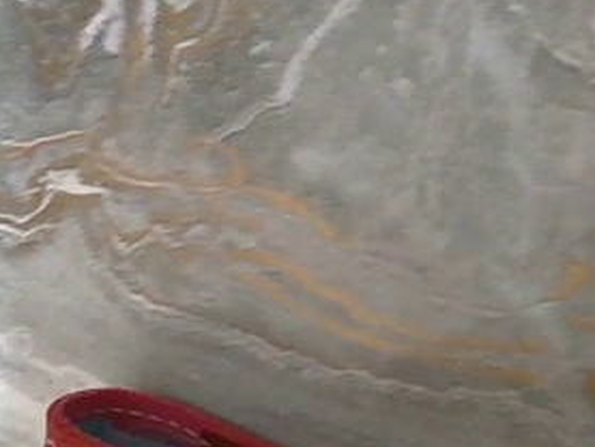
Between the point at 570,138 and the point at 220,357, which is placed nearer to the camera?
the point at 570,138

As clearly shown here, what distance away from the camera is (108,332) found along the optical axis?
0.406ft

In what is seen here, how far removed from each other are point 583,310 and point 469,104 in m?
0.026

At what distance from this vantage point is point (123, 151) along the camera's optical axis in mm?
119

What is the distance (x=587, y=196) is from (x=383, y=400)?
35 millimetres

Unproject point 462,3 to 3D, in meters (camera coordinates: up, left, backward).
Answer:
(0.024, -0.018, -0.093)

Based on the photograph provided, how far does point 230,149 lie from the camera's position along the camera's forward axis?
11.0cm

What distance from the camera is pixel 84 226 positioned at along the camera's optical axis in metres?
0.124

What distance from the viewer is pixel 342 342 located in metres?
0.104

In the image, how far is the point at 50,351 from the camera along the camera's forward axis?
0.427ft

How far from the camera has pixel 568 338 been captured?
0.090m

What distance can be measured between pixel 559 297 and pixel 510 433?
0.017 metres

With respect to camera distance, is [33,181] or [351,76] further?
[33,181]

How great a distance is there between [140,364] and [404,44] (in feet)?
0.192

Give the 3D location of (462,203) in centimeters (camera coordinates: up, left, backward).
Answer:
(0.2, -1.9, -9.5)

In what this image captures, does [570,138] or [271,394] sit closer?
[570,138]

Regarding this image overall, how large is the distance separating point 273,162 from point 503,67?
0.102 feet

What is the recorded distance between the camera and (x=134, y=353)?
12.2cm

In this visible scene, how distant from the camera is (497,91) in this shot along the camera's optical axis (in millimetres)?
92

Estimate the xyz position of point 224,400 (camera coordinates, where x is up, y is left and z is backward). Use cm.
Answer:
(-2.4, 1.0, -11.4)
